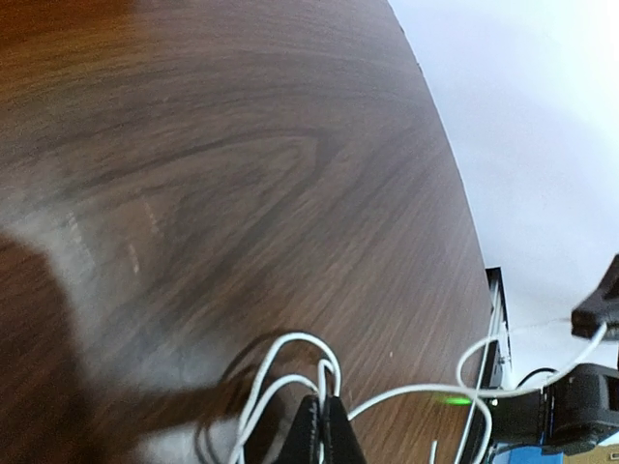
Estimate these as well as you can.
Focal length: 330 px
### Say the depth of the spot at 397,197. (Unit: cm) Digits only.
19.1

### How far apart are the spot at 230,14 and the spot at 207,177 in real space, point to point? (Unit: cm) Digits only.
7.3

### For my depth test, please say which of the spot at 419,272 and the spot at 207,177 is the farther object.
spot at 419,272

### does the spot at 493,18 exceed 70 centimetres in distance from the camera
No

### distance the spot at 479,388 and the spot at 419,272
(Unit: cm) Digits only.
20.5

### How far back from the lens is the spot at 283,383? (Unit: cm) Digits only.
9.9

